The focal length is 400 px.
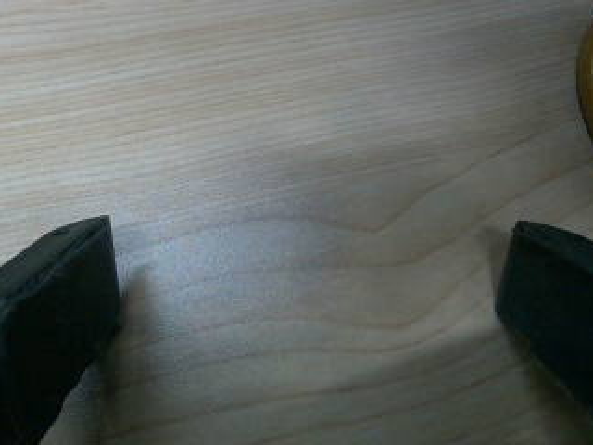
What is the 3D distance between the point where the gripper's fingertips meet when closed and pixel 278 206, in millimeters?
32

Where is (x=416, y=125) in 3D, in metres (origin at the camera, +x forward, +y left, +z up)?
(0.160, -0.046, 0.038)

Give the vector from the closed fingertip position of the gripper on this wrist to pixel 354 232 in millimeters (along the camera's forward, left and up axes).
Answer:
(28, -18, 4)

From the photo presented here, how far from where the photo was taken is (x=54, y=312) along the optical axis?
0.069 meters

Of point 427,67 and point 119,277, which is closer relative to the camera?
point 119,277

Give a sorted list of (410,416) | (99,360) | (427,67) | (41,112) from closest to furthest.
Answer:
(99,360)
(410,416)
(41,112)
(427,67)

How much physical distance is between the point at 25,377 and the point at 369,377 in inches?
3.74

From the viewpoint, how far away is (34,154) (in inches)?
5.43

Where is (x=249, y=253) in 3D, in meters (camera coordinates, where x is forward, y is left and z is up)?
(0.135, 0.016, -0.010)

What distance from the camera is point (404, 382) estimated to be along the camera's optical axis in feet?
0.415

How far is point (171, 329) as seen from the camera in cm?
12.4

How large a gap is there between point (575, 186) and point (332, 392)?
120 mm

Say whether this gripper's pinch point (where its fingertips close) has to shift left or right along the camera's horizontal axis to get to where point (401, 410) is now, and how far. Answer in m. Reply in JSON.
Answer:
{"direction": "right", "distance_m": 0.029}

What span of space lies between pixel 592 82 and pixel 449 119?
6.2cm

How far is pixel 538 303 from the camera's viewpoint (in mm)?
93

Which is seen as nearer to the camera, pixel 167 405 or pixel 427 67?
pixel 167 405

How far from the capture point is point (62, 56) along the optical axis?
154 mm

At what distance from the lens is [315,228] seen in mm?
140

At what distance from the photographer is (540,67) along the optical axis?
17.8 centimetres

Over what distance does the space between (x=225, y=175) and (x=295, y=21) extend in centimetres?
7.9

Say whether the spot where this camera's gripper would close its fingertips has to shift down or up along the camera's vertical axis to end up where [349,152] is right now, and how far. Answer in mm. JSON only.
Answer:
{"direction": "up", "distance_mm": 34}

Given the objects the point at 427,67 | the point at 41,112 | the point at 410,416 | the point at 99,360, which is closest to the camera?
the point at 99,360

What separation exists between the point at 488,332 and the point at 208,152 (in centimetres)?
11.3

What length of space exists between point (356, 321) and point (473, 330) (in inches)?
1.51

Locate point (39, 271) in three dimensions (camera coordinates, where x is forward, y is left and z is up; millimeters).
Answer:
(67, 45, -9)

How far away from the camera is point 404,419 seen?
0.404 feet
